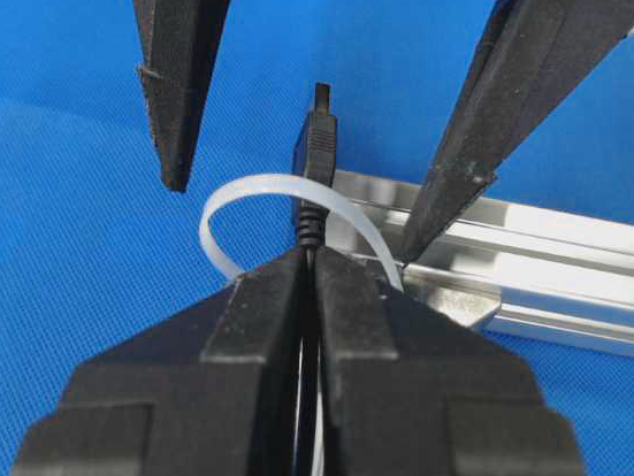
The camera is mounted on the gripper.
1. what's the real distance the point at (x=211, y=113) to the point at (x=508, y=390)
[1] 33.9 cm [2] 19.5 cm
2
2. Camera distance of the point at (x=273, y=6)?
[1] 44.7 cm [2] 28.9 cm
2
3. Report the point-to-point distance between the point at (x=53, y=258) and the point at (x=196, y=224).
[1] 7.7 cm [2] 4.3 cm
2
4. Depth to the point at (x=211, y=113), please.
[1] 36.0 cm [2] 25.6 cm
2
